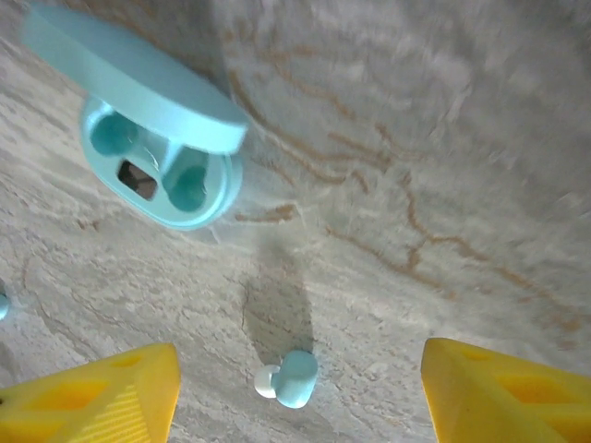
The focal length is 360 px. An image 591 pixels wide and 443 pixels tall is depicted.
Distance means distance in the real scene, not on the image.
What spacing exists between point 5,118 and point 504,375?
198 mm

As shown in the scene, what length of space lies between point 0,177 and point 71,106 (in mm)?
54

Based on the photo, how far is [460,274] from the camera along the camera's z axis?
0.117 m

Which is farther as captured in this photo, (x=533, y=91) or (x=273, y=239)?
(x=273, y=239)

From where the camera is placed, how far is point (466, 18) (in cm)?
10.0

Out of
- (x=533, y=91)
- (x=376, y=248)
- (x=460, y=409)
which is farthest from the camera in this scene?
(x=376, y=248)

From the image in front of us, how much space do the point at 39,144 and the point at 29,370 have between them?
121 millimetres

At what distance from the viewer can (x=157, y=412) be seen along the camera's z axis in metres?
0.082

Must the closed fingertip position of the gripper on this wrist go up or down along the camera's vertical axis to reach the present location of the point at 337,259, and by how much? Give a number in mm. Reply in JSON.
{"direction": "up", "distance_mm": 22}

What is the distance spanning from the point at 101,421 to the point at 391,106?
0.106 metres

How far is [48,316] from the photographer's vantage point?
17.4 cm

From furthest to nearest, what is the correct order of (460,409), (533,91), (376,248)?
(376,248)
(533,91)
(460,409)

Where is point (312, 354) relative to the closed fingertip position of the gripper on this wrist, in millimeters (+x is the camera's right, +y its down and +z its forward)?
(5, 15, 44)

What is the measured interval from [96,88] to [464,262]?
11.3cm

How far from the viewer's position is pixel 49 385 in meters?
0.070

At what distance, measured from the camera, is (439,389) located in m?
0.085

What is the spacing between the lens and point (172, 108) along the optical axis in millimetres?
78

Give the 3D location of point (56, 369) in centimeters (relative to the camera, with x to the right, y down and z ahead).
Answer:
(-12.2, 7.5, 18.1)

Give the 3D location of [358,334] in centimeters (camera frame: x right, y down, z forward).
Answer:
(2.3, 4.1, 13.2)

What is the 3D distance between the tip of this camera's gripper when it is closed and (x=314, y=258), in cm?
4.3

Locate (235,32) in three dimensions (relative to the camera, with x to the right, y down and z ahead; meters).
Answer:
(-0.020, -0.062, 0.118)

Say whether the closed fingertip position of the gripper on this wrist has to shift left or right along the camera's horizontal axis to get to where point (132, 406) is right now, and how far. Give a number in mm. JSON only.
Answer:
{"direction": "left", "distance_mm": 33}

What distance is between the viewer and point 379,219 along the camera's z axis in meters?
0.120

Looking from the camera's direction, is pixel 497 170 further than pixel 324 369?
No

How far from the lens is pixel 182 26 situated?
0.122 m

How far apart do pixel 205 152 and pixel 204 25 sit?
0.146 ft

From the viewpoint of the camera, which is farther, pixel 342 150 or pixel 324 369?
pixel 324 369
